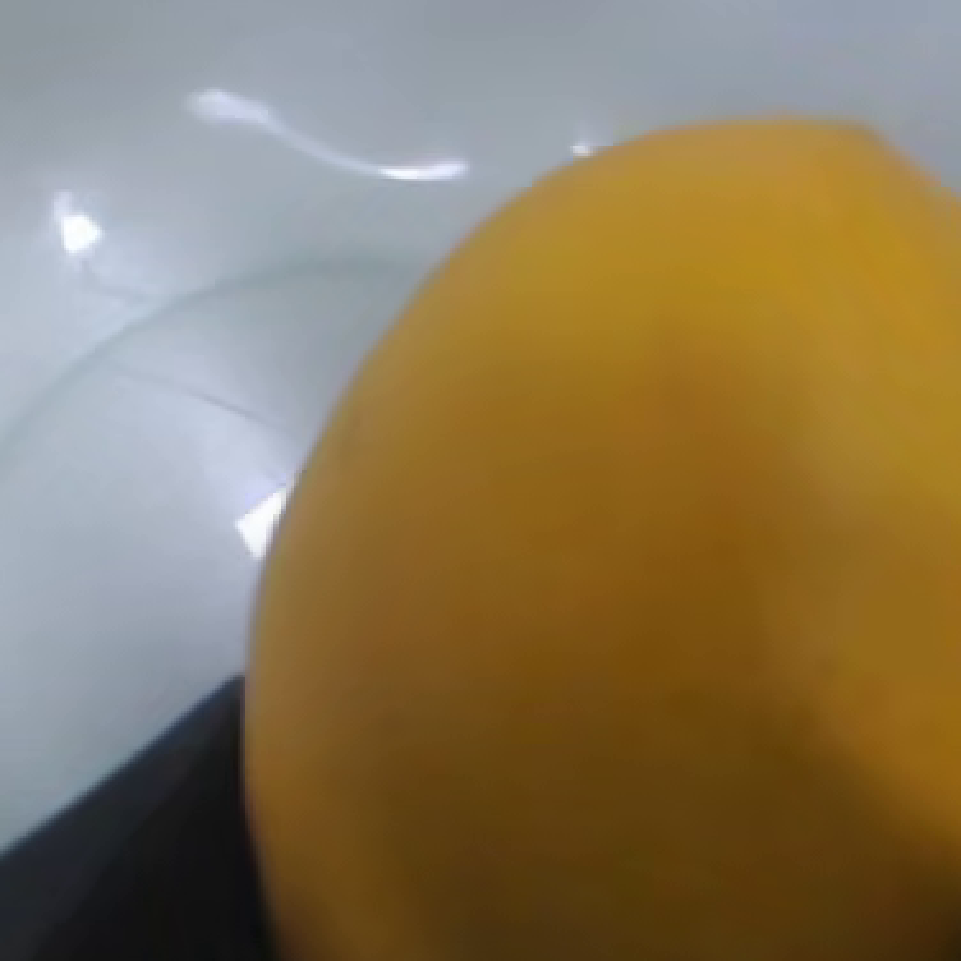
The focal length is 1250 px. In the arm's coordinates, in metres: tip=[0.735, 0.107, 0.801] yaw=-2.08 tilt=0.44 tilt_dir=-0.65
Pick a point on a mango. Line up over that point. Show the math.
Mango: pixel (663, 573)
Going straight down, the gripper lands at: (636, 759)
Gap right in the picture ≈ -0.001 m
Gap up in the picture ≈ 0.019 m
Picture right, in the arm's axes = (cos(yaw), sin(yaw)) = (cos(-2.08), sin(-2.08)) = (-0.487, -0.873)
Picture up, in the arm's axes = (-sin(yaw), cos(yaw)) = (0.873, -0.487)
Move = gap right × picture right + gap up × picture up = -0.001 × (-0.487, -0.873) + 0.019 × (0.873, -0.487) = (0.017, -0.008) m
Target = tip + move = (0.735, 0.107) + (0.017, -0.008) = (0.752, 0.099) m
Length of the move = √(0.017² + (-0.008)²) = 0.019 m
Lined up before the move (within 0.02 m)? 0.019 < 0.02, so yes
